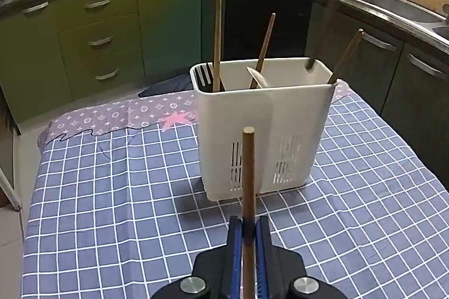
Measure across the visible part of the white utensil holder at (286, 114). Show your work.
Physical size ≈ 13.6 cm
Edges: (197, 133), (325, 120)
Size in the image = √((325 - 197)² + (133 - 120)²) = 129 px
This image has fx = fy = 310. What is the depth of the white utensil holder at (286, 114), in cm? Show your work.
Distance from the camera = focal length × physical size / size in the image = 310 × 13.6 / 129 = 32.7 cm
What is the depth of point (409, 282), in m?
0.295
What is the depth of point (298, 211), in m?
0.370
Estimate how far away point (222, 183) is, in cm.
35.2
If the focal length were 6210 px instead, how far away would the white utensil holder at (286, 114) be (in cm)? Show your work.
Distance from the camera = focal length × physical size / size in the image = 6210 × 13.6 / 129 = 654.7 cm
